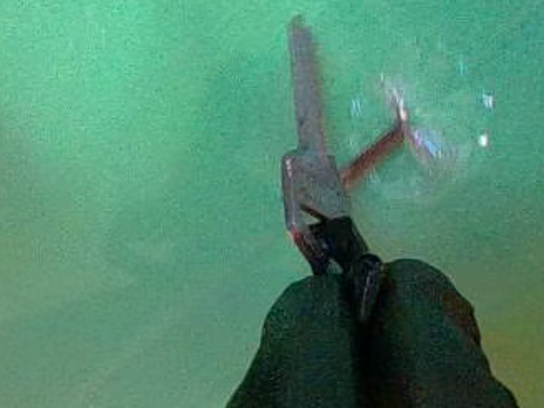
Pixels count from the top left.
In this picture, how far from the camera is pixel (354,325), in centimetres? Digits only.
8.8

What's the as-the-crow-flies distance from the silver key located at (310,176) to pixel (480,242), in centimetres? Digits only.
3.1

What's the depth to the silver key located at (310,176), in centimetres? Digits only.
11.5

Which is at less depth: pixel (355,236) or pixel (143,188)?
pixel (355,236)

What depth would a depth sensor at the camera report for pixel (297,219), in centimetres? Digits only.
11.3

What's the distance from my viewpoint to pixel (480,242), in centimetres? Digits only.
9.8

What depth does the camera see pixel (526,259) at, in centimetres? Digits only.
9.4

